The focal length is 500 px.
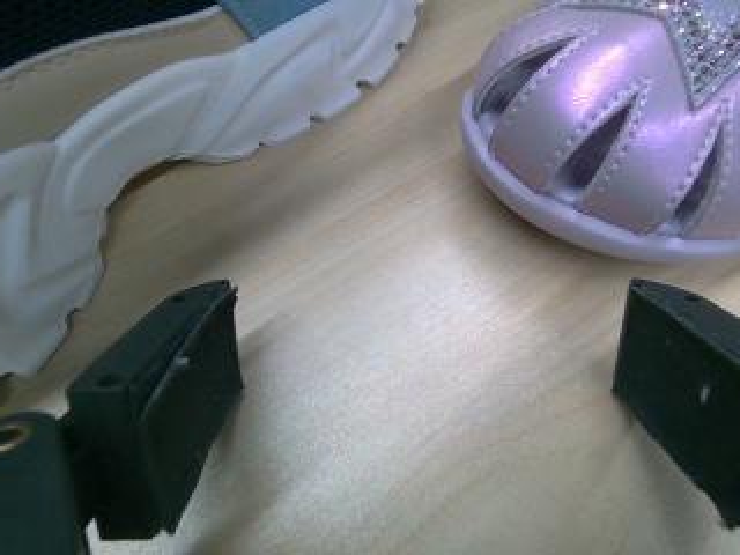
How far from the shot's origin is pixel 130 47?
0.093 m

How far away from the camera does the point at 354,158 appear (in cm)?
13.3

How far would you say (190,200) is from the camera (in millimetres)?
126

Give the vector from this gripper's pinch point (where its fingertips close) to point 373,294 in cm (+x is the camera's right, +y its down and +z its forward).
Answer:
(-1.1, -0.4, 0.0)

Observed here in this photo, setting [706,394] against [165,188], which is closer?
[706,394]

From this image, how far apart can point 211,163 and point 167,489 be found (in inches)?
3.42

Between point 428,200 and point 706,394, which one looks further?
point 428,200

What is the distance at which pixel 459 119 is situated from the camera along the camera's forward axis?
14.0 cm

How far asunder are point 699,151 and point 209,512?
11.1 centimetres

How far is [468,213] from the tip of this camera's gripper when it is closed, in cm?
2.9

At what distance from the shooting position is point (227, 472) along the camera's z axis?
0.096 meters

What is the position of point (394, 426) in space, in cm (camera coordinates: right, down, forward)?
(0.5, 3.0, 10.0)

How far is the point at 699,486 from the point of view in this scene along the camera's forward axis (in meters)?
0.072

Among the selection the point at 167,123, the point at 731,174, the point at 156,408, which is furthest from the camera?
the point at 167,123

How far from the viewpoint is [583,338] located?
4.26 inches

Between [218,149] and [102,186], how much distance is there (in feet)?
0.096

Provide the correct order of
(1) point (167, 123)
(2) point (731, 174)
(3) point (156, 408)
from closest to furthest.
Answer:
1. (3) point (156, 408)
2. (2) point (731, 174)
3. (1) point (167, 123)

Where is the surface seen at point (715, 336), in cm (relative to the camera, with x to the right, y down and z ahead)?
(4.8, 0.8, 6.9)

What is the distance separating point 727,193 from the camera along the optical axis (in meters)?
0.091

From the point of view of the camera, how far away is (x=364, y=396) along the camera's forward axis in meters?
0.103

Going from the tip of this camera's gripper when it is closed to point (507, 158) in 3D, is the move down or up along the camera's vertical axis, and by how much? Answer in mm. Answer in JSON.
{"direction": "up", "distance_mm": 32}

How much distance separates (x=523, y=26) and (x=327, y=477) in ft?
0.330

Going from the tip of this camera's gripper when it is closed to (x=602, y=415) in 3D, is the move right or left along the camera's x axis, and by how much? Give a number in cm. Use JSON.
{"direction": "right", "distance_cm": 3.5}

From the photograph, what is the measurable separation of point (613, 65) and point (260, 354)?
89 millimetres

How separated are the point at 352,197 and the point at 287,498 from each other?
0.070 m

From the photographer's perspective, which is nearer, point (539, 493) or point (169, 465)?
point (169, 465)

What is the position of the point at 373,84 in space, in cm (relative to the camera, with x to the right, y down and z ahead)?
(0.1, -5.6, 14.4)
